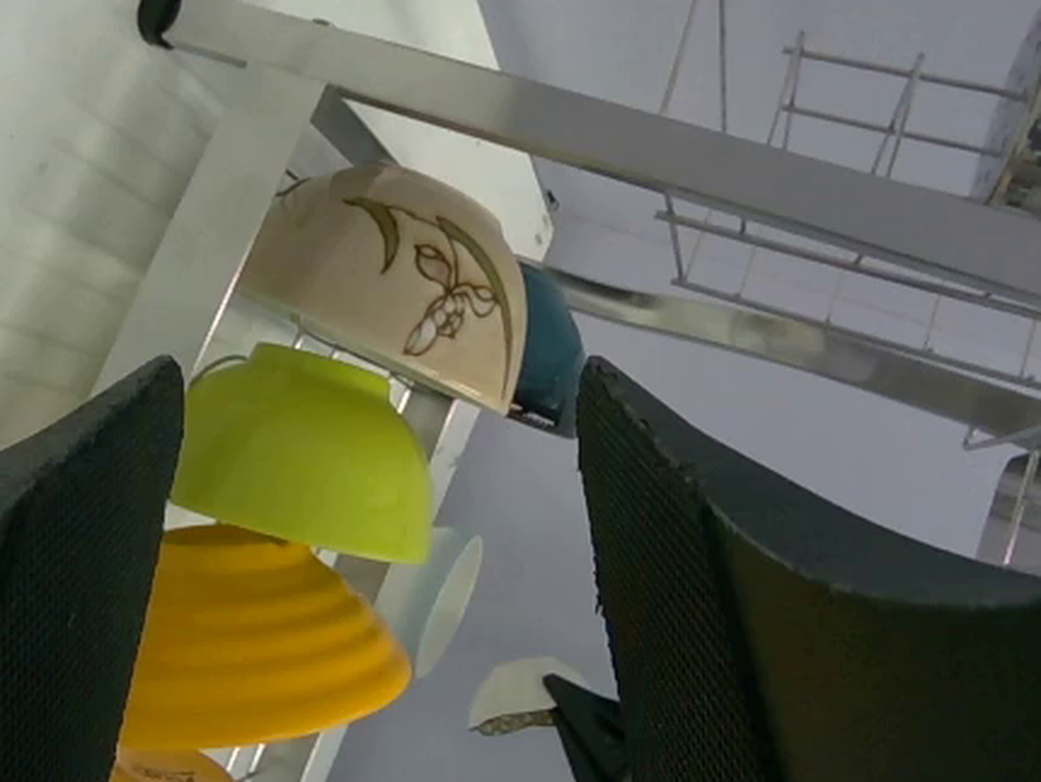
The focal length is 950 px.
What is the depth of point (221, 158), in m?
0.29
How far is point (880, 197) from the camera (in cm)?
23.7
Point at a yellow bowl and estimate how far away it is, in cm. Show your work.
Location: (265, 652)
Endpoints: (265, 538), (265, 739)
Apparent size = 739 - 538 = 201 px
Real size ≈ 5.7 cm
Distance = focal length × real size / apparent size = 950 × 5.7 / 201 = 26.9 cm
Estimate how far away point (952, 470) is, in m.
0.83
